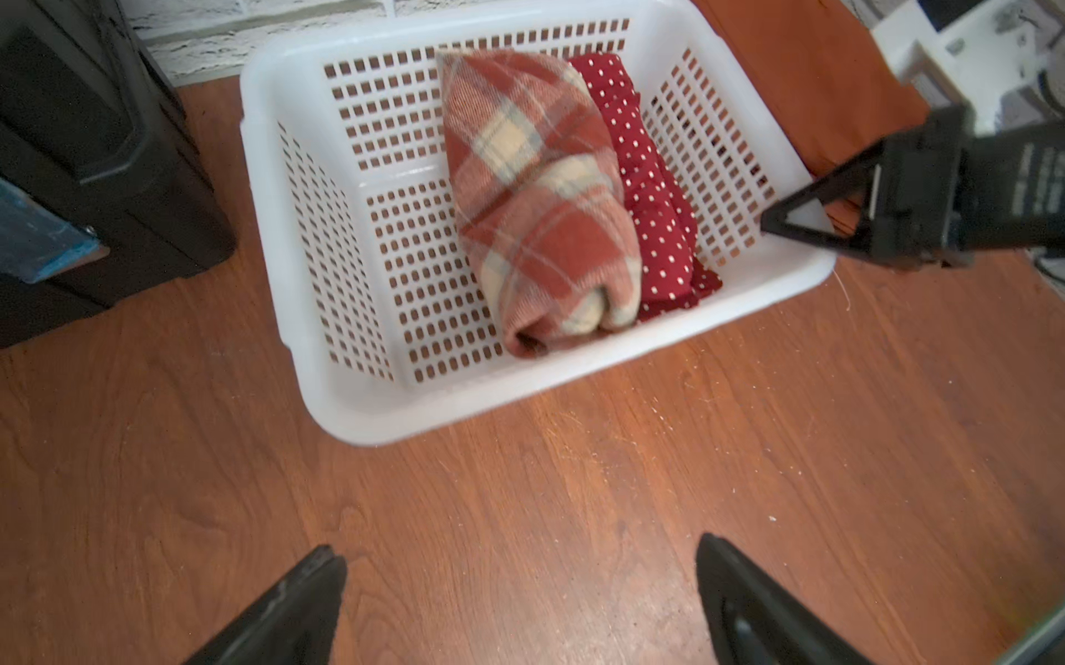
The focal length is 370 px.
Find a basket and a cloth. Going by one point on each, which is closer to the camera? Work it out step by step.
Basket: at (390, 336), depth ≈ 30.3 cm
Cloth: at (545, 223), depth ≈ 22.3 cm
Comparison: 22.3 < 30.3
Answer: cloth
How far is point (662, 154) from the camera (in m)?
0.36
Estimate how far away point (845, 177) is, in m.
0.24
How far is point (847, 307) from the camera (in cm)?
36.8
